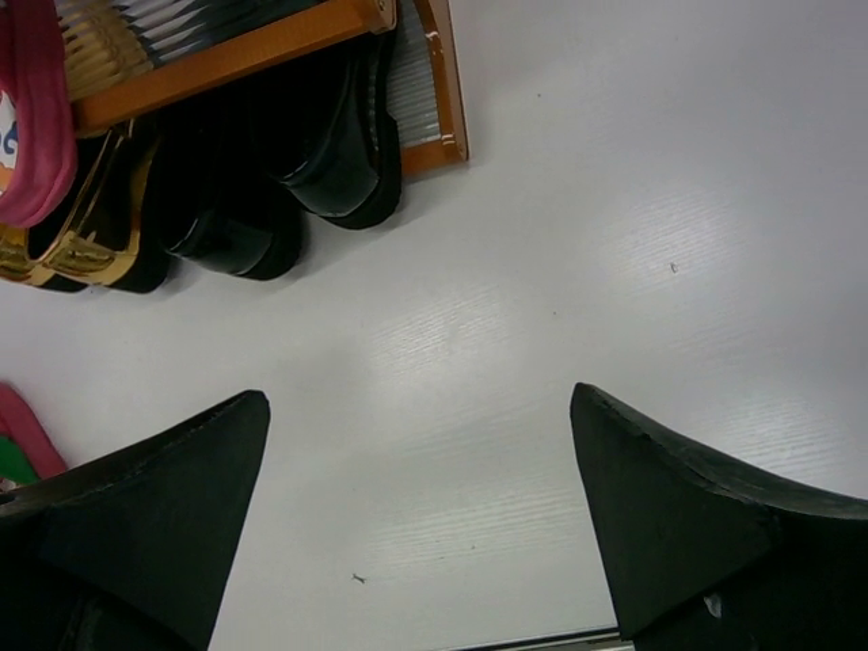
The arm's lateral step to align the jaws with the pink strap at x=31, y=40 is twenty-six centimetres to the left.
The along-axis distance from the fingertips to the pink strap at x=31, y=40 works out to twenty-nine centimetres.
